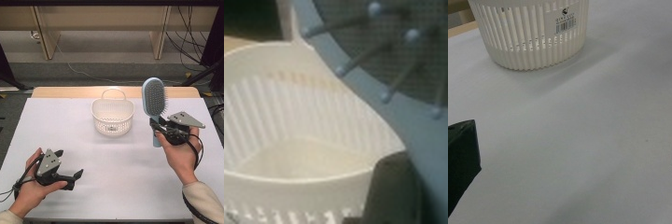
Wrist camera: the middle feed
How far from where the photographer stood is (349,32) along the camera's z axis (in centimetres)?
8.7

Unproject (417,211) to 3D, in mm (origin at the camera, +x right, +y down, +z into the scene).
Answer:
(14, 17, 80)

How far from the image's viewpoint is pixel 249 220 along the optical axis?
23.4 cm

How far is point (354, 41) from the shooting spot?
0.285 feet

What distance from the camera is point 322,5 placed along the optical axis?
0.088 meters

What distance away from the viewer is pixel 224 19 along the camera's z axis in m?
1.681

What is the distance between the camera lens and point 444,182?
8.6cm

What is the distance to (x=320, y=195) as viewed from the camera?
209 mm

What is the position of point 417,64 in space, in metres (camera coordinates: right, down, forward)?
(0.014, -0.008, 0.083)

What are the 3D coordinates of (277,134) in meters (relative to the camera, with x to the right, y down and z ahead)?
(-0.039, 0.016, 0.355)

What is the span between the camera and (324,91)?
33.4 centimetres

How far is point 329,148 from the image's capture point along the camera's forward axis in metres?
0.353
